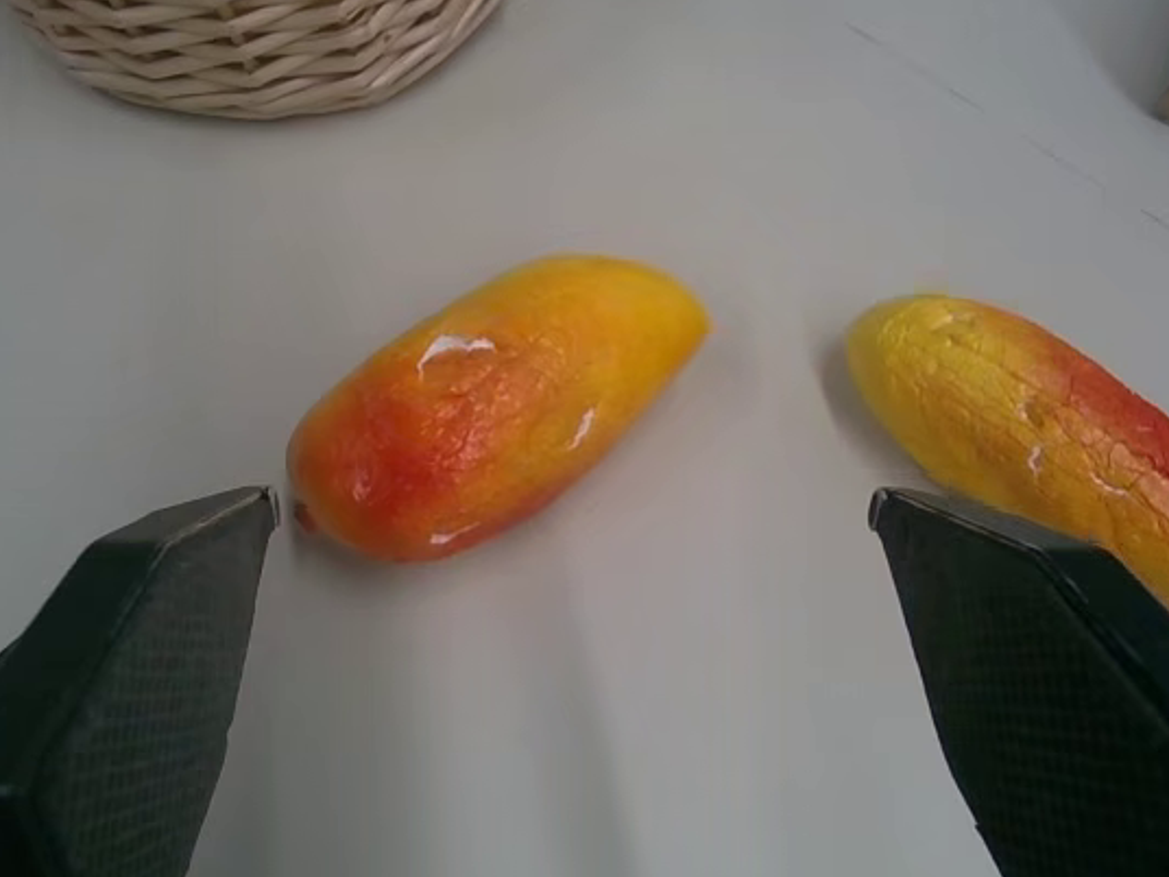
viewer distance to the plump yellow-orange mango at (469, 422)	19.8 cm.
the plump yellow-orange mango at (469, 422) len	11.0 cm.
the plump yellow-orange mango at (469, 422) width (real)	5.3 cm.
